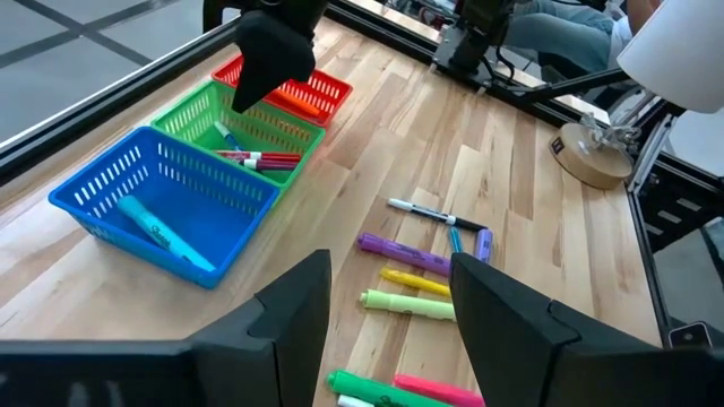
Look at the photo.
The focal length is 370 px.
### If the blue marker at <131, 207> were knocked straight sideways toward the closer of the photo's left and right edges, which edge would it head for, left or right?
left

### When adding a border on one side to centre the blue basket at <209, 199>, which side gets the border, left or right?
left

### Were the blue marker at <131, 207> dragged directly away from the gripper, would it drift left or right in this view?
left

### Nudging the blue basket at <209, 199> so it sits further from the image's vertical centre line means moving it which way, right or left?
left

